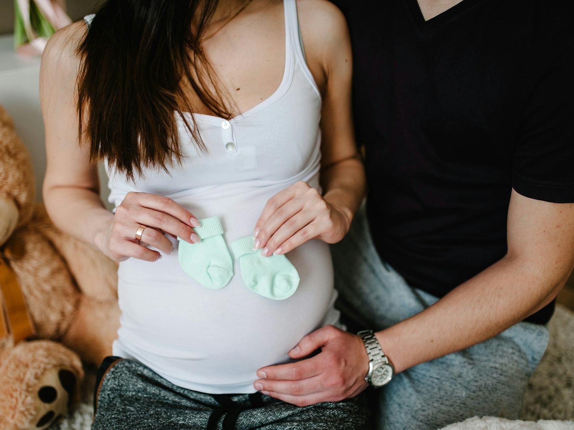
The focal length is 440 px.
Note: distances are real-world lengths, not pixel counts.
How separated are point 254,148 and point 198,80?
15cm

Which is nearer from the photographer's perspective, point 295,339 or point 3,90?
point 295,339

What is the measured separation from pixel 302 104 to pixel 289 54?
0.09 metres

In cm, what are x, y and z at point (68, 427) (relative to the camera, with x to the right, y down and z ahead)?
(-48, 46, 95)

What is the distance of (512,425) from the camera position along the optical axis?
0.60m

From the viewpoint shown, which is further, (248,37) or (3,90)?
(3,90)

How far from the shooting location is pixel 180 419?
692 millimetres

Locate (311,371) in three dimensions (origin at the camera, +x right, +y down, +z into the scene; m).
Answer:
(0.04, 0.26, 0.72)

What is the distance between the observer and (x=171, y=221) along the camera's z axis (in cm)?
65

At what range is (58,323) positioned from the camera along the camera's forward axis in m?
1.02

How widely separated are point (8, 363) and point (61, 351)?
10 centimetres

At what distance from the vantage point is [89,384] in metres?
1.06

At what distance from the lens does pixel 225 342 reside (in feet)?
2.30

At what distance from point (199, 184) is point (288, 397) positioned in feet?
1.26

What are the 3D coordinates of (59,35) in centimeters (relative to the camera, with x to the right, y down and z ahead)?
(-39, -31, 75)

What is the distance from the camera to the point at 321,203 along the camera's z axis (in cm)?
69

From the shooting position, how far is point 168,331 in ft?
2.37

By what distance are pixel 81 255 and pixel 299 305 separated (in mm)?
585

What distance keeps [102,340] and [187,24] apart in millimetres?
756

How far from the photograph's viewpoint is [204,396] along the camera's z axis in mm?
738

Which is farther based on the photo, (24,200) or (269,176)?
(24,200)
